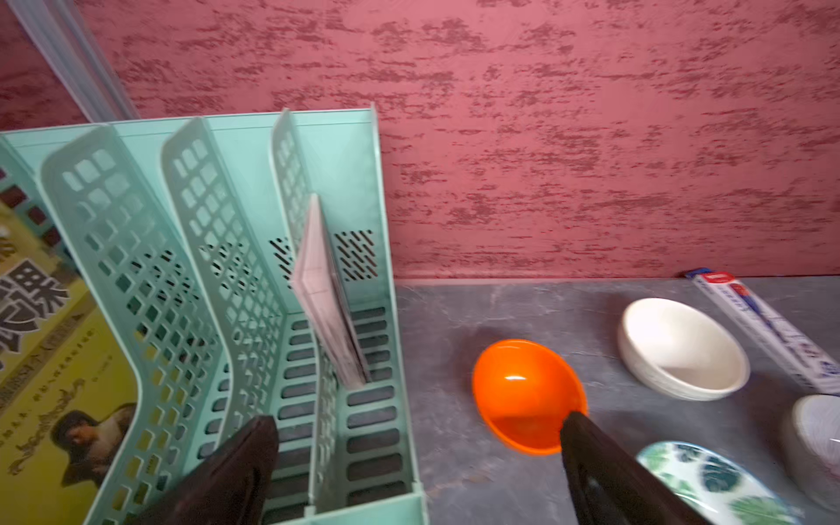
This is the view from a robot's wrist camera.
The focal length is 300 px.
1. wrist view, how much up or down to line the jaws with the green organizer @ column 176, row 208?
up 0.7in
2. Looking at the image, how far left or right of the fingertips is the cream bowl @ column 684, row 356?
right 13.0in
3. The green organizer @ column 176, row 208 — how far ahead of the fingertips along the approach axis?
6.3in
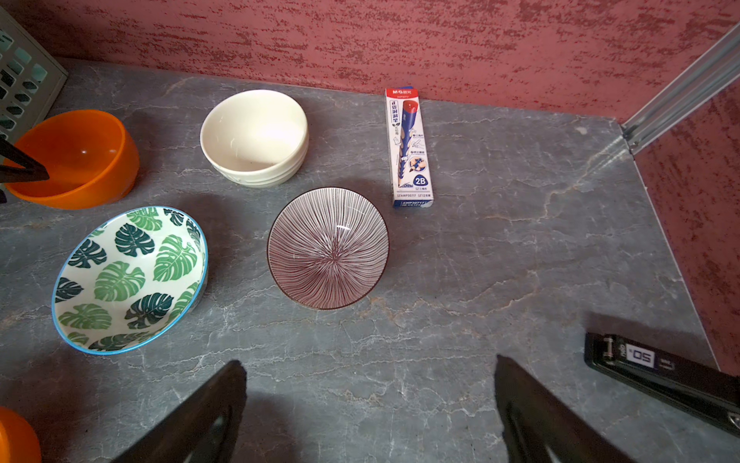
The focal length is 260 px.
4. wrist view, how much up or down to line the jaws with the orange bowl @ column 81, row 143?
up 1.3in
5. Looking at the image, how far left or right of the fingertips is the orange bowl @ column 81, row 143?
left 13.5in
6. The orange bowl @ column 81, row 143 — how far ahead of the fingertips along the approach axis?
9.9in
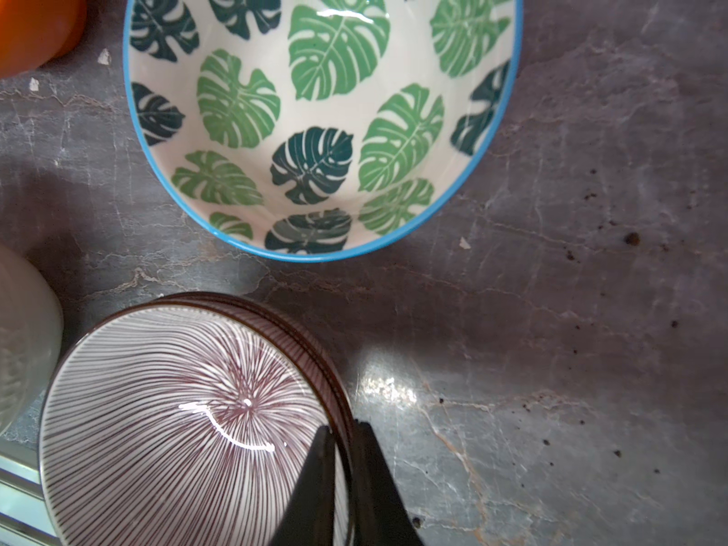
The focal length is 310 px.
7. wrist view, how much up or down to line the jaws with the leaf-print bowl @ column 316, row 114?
up 3.3in
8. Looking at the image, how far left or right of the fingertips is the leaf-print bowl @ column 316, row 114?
left 0.5in
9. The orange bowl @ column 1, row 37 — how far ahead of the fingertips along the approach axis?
3.4in
